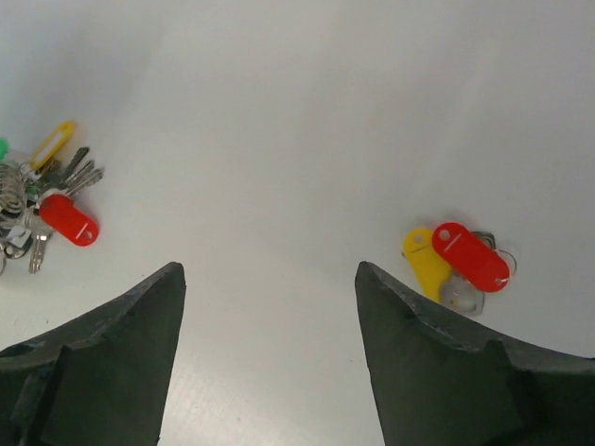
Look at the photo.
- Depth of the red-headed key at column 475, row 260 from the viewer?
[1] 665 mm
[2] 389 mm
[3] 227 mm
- 3
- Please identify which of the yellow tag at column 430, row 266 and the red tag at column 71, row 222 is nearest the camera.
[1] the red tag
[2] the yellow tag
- 2
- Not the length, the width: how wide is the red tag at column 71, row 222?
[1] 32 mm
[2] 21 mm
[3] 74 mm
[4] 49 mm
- 2
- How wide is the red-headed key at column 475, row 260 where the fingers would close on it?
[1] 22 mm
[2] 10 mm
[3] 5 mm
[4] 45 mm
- 1
